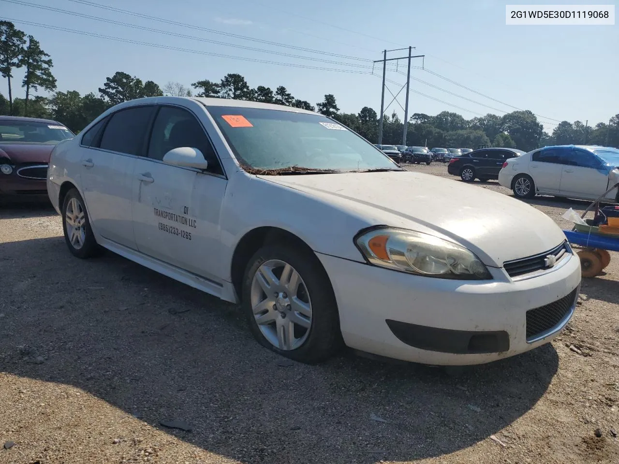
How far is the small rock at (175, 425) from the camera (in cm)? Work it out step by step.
Opposite edges: (159, 421), (191, 428)
True size ≈ 15.3 cm
Size in the image = √((191 - 159)² + (428 - 421)²) = 33 px
Focal length ≈ 500 px
Distance = focal length × true size / size in the image = 500 × 15.3 / 33 = 231.8 cm
